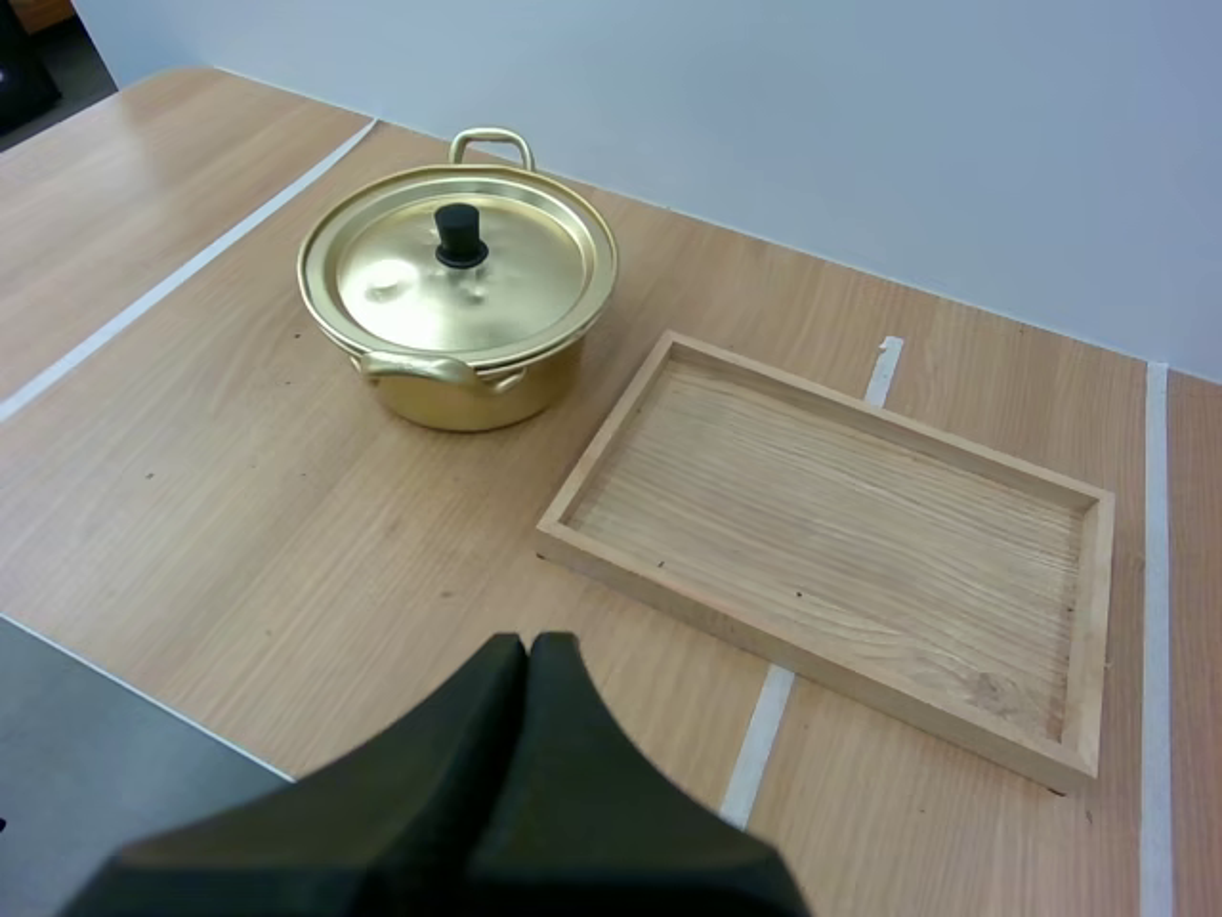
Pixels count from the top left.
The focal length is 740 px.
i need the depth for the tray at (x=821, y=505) The camera is 39.3 centimeters from the tray at (x=821, y=505).
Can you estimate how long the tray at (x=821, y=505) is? About 26.0 centimeters.
